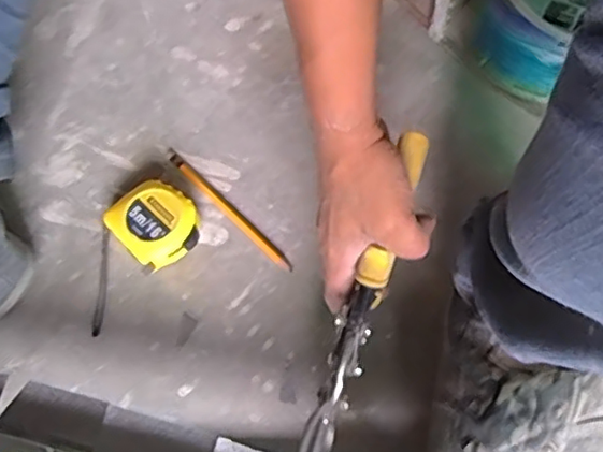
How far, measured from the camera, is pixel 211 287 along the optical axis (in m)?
0.575

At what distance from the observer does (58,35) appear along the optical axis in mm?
697

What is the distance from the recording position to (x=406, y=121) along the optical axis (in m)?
0.648

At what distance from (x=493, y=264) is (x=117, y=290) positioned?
1.074 ft

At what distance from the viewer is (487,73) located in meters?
0.648

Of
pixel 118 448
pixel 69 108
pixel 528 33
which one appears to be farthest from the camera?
pixel 69 108

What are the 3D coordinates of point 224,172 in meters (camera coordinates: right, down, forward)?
(-0.072, -0.050, 0.623)

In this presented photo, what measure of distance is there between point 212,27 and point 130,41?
0.085m

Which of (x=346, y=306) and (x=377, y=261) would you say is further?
(x=346, y=306)

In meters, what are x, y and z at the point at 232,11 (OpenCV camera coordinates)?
(-0.072, -0.226, 0.704)

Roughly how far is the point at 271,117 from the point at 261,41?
0.305 feet

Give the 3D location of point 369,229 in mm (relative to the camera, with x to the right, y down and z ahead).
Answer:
(43, 2, 417)

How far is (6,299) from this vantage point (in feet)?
1.802

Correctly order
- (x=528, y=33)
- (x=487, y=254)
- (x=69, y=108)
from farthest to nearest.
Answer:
(x=69, y=108) > (x=528, y=33) > (x=487, y=254)

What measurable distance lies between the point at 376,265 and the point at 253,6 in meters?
0.380

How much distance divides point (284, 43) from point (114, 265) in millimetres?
282

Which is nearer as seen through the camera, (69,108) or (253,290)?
(253,290)

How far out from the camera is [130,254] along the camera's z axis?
1.838 feet

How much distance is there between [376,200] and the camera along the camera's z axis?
410 millimetres

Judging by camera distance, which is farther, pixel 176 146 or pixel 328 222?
pixel 176 146

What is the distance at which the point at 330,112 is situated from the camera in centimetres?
40.8

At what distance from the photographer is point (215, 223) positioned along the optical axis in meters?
0.599

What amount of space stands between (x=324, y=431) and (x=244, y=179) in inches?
10.26
